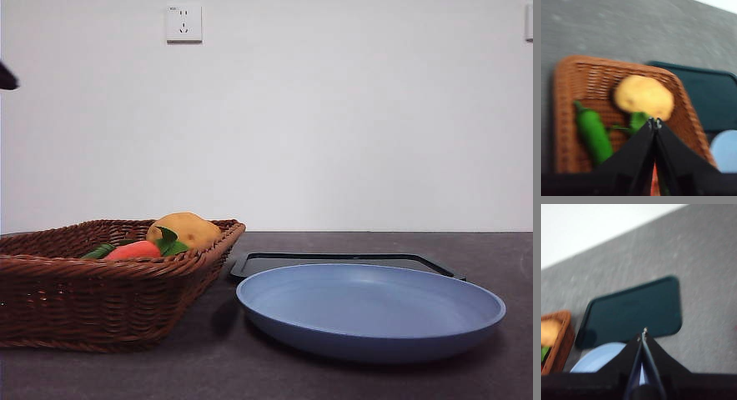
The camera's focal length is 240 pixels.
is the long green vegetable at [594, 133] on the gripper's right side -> no
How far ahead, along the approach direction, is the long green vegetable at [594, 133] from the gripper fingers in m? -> 0.144 m.
